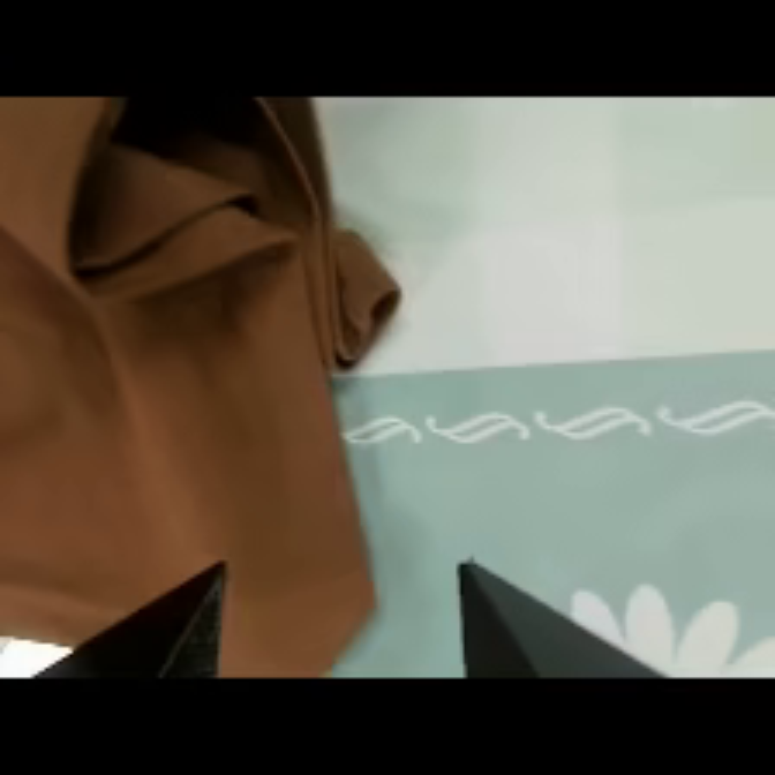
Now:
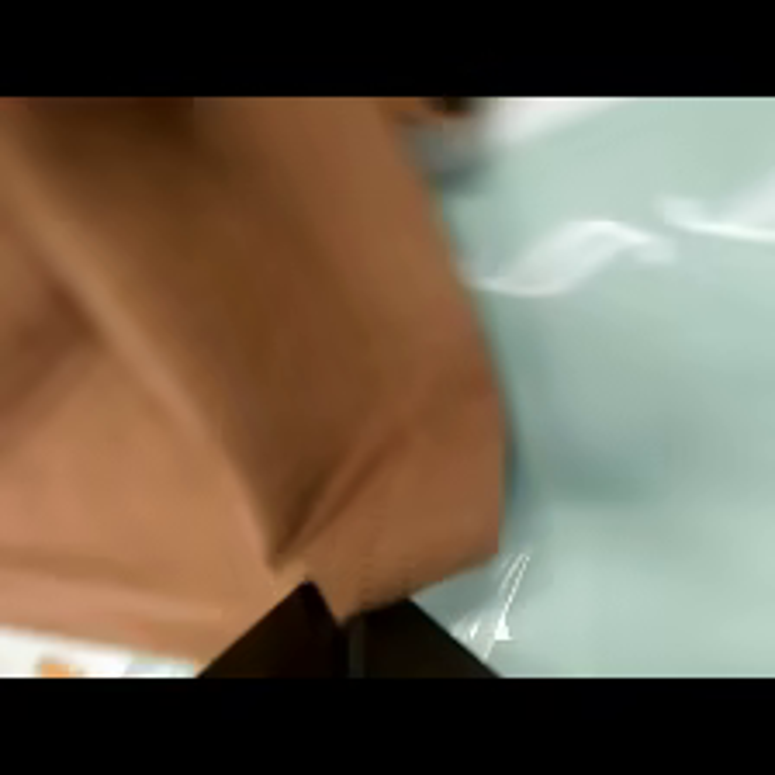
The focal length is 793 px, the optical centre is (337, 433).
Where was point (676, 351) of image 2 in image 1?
[408, 474]
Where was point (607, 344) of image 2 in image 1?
[379, 466]
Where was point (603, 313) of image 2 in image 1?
[379, 451]
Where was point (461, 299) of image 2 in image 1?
[313, 433]
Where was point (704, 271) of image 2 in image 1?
[422, 441]
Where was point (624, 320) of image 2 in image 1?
[388, 456]
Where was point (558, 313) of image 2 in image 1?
[359, 448]
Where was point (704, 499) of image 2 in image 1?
[414, 545]
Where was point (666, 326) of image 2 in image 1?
[405, 462]
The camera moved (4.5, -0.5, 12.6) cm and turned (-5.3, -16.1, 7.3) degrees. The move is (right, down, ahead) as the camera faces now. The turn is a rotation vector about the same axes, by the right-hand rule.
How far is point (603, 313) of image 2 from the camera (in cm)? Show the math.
Same point in image 1: (379, 451)
Lens distortion: small
Without the rotation = (379, 451) rotated by (5.3, 16.1, -7.3) degrees = (609, 356)
Shift in y = 356 - 313 = 43 px
Pixels from centre = 356 - 433 = -77 px
Depth = (focal length × move down - pixels from centre × move ahead) / shift = (793 × (-0.5) - (-77) × 12.6) / 43 = (-396.5 - (-970.2)) / 43 = 573.7 / 43 = 13.3 cm
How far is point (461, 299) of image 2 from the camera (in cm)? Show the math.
Same point in image 1: (313, 433)
Lens distortion: small
Without the rotation = (313, 433) rotated by (5.3, 16.1, -7.3) degrees = (535, 347)
Shift in x = 535 - 461 = 74 px
Pixels from centre = 535 - 337 = 198 px
Depth = (focal length × move right - pixels from centre × move ahead) / shift = (793 × 4.5 - 198 × 12.6) / 74 = (3568.5 - 2494.8) / 74 = 1073.7 / 74 = 14.5 cm
